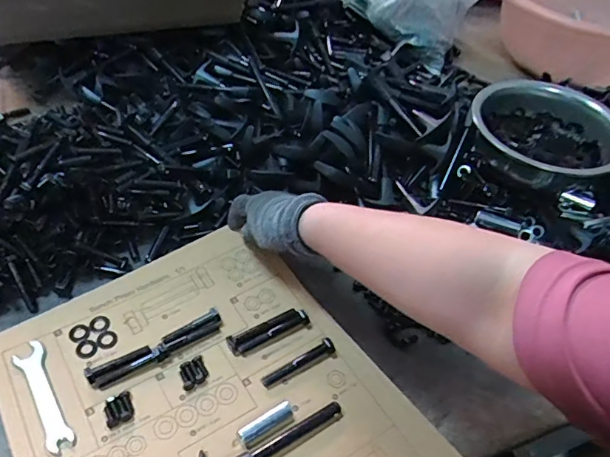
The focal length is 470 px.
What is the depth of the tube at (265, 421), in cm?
40.0
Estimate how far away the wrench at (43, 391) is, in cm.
41.4
